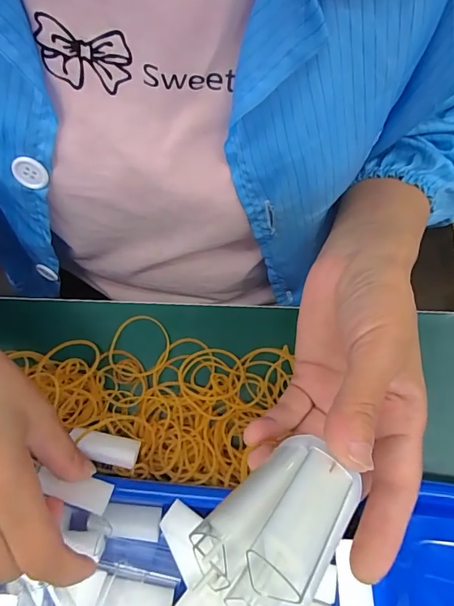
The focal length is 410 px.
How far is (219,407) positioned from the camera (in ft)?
0.962

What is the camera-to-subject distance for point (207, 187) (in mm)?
241

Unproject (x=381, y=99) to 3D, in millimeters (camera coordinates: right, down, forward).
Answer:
(78, -103, 208)

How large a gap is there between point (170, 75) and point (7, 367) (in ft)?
0.548

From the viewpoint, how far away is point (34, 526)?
0.611 feet

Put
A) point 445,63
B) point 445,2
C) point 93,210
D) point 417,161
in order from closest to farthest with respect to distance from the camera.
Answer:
point 445,2 < point 445,63 < point 93,210 < point 417,161

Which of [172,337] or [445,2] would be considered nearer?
[445,2]

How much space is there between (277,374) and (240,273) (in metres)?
0.096

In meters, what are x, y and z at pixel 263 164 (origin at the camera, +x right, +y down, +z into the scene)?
(0.020, -0.076, 0.224)

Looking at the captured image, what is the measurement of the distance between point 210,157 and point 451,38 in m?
0.133

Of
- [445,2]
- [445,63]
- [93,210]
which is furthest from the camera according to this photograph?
[93,210]

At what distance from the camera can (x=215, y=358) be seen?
0.306 meters

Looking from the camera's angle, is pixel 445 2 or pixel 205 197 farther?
pixel 205 197

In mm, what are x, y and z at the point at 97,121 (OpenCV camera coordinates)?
(-68, -96, 216)

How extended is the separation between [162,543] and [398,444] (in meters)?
0.174

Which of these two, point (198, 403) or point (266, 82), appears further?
point (198, 403)

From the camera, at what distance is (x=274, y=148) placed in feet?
0.704

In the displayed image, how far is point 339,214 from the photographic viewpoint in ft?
0.897

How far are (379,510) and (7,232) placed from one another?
37.4 centimetres

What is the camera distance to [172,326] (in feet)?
1.038

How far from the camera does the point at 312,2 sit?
0.533 ft

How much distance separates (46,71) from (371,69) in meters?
0.156

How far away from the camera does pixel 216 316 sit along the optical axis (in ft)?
1.041
